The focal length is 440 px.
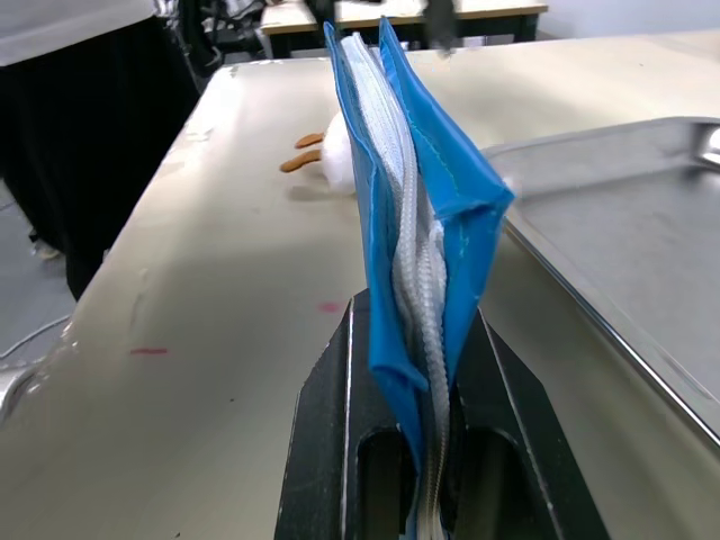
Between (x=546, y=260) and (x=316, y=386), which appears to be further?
(x=546, y=260)

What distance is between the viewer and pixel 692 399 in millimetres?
147

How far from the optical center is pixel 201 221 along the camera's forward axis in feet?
0.912

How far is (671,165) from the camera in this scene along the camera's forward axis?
29.2 cm

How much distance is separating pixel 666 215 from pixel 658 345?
126 mm

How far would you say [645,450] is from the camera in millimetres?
139

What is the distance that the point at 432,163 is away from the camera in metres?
0.083

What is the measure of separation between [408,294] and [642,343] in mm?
140

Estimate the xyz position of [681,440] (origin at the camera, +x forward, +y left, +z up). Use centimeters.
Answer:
(14.0, -10.4, -5.6)

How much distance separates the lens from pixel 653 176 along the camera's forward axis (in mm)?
288

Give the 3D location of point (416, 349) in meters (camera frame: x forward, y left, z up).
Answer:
(0.067, -0.009, -0.013)

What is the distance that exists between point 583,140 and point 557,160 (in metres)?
0.022

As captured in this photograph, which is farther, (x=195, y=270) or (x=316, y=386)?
(x=195, y=270)

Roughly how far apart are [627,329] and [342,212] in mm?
167

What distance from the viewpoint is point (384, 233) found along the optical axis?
81 millimetres

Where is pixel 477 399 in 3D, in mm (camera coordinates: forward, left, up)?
(61, -17, -19)

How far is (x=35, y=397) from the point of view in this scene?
0.568 ft

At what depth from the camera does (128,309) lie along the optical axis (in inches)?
8.40

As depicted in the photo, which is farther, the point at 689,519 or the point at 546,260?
the point at 546,260

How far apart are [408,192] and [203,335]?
144 mm

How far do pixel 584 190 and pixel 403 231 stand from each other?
0.242 metres

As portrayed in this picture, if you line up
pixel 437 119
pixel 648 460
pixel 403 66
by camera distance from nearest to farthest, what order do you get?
pixel 437 119 → pixel 403 66 → pixel 648 460

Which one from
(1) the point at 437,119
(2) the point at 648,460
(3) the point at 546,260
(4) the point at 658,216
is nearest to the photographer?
(1) the point at 437,119
